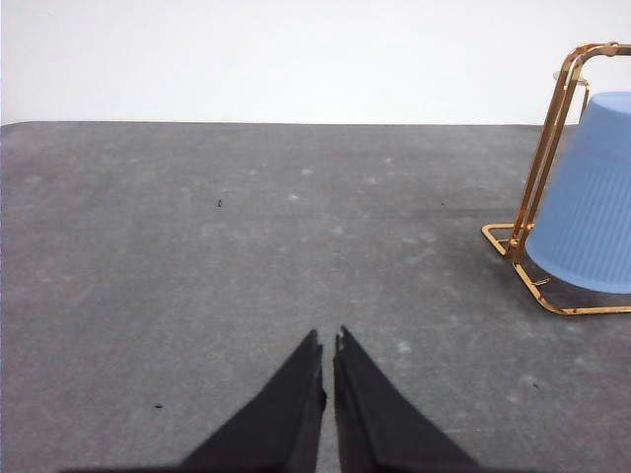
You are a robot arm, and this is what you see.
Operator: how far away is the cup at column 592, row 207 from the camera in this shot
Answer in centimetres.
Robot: roughly 27.6 cm
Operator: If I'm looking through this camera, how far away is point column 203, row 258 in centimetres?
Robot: roughly 37.3 cm
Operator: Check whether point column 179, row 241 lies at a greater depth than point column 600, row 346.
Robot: yes
